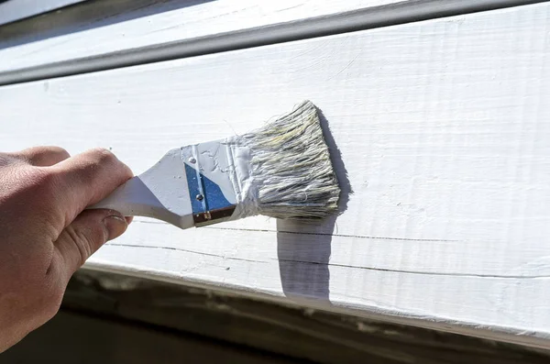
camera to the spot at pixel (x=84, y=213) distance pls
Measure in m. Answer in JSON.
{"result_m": 0.571}
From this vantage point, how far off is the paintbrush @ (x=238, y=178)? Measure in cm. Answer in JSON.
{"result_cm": 56.7}
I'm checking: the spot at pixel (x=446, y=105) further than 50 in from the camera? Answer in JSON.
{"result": false}
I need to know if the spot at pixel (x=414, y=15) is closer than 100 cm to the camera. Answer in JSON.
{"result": true}
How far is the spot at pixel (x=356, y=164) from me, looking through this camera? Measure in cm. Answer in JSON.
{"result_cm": 56.5}
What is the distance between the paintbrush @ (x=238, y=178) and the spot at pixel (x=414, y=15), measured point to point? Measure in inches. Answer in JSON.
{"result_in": 5.8}
